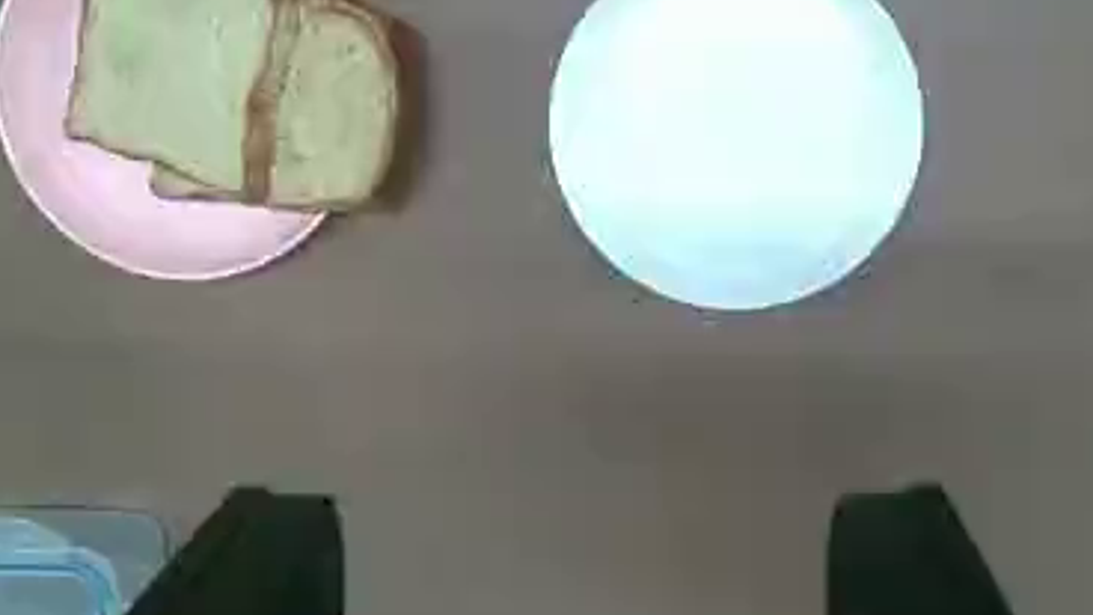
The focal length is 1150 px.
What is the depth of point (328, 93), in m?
0.557
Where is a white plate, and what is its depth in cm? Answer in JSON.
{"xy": [738, 84], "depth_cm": 57.1}
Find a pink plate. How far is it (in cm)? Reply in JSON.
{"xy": [93, 194], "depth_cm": 59.9}
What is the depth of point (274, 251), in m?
0.584
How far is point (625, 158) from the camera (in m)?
0.583
